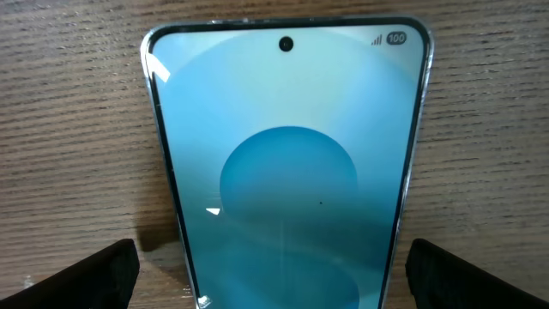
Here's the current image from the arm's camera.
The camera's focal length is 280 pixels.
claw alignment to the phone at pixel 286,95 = Right 0.004 m, up 0.053 m
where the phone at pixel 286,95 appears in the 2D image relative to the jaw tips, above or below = Above
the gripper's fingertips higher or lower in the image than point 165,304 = Higher
